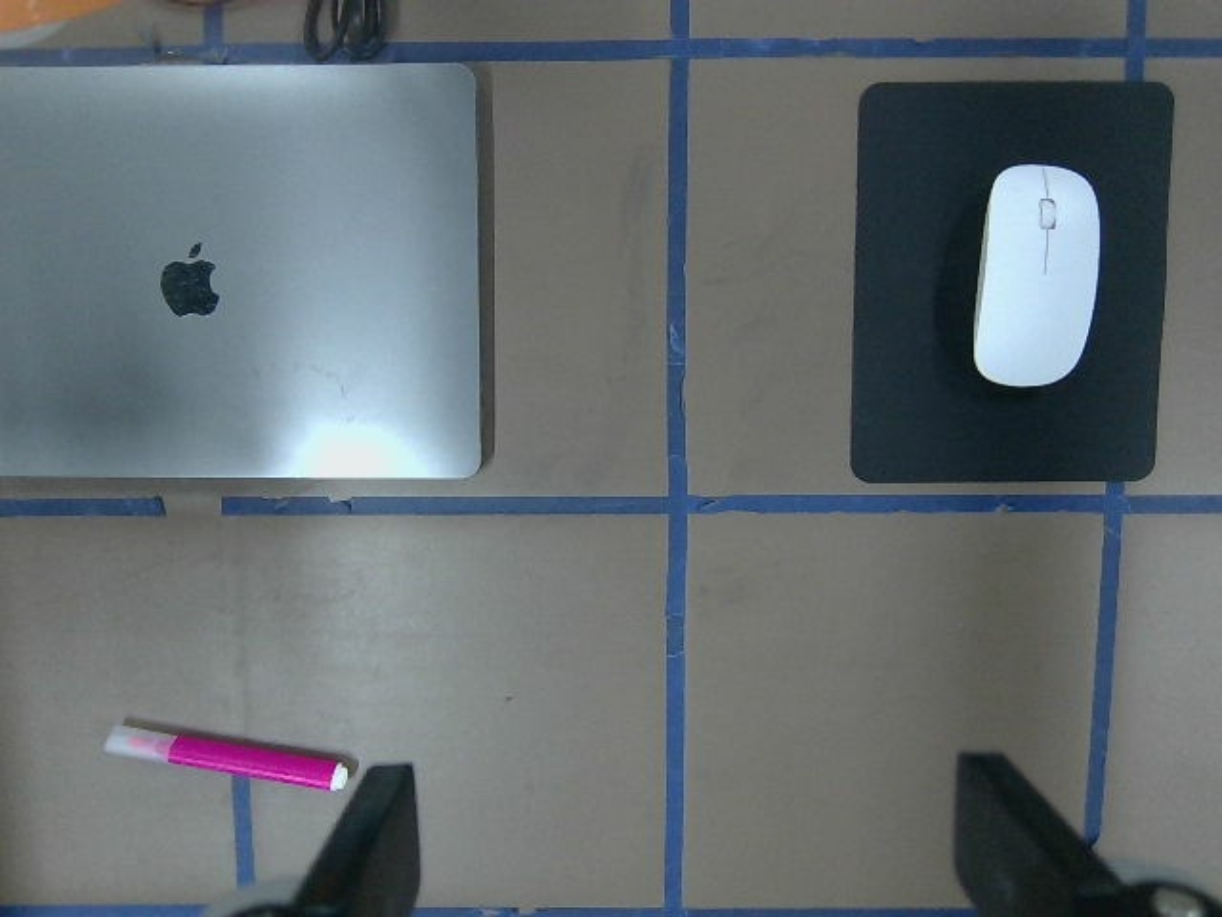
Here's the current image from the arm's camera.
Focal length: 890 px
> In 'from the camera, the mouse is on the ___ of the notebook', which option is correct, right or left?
right
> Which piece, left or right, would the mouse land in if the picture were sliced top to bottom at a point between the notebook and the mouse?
right
